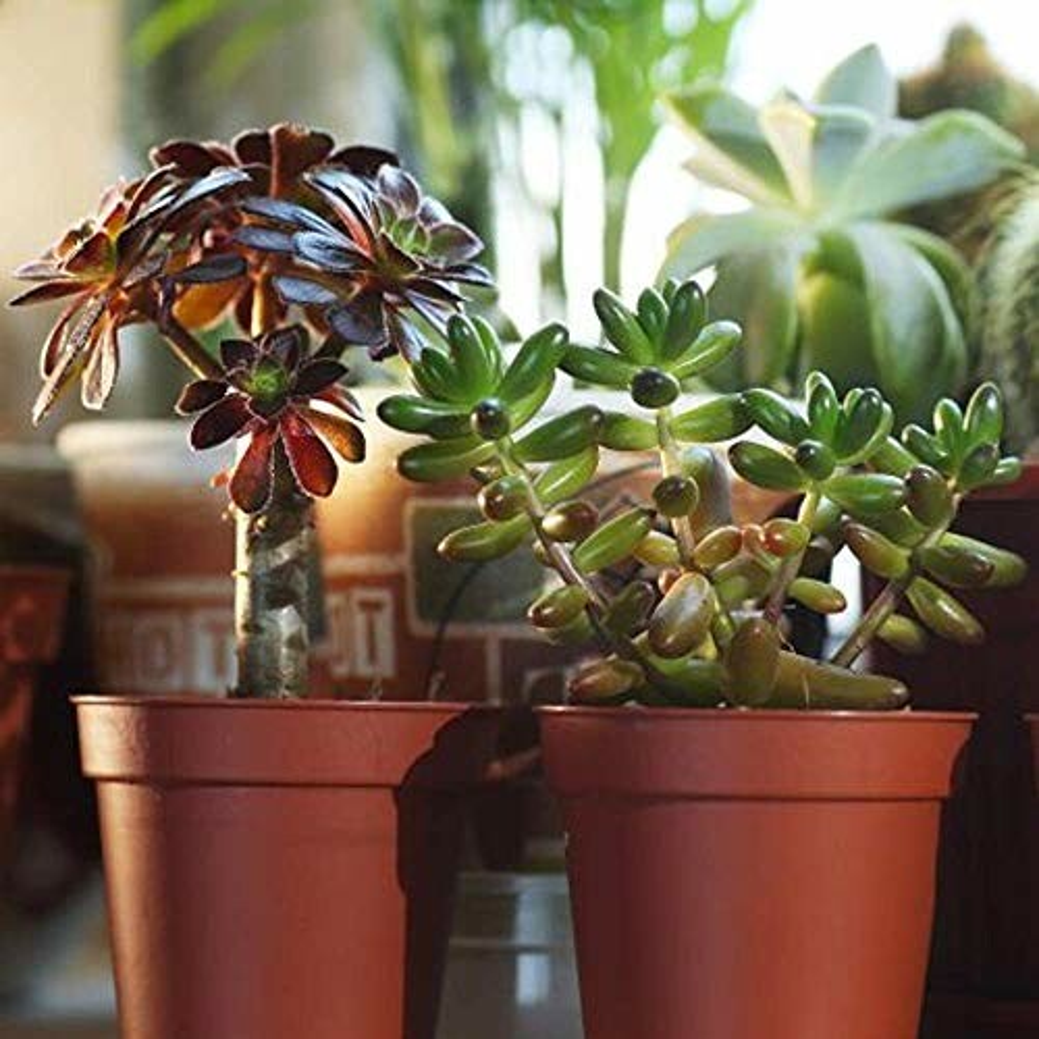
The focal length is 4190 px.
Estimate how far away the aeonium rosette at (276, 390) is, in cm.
88.6
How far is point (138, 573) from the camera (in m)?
1.164
